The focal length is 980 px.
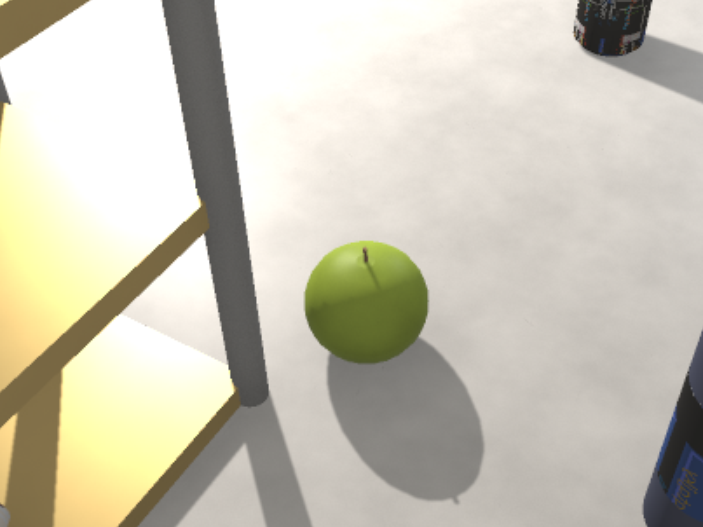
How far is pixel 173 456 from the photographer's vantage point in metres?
0.544

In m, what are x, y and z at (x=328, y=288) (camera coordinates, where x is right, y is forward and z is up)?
(-0.013, 0.570, -0.015)

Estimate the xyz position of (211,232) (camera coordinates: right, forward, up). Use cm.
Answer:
(-6.9, 49.0, 1.5)

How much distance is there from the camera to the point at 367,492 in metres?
0.543

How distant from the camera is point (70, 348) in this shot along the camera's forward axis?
426 millimetres

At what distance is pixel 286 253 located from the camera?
680mm

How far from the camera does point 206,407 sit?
1.861 ft

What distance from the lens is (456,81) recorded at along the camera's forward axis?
0.823 m

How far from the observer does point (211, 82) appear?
1.407ft

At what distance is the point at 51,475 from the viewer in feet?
1.764

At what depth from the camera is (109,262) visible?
448 millimetres

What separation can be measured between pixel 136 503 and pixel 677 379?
1.068ft

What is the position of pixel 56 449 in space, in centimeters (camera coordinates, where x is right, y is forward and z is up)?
(-16.3, 55.0, -10.3)
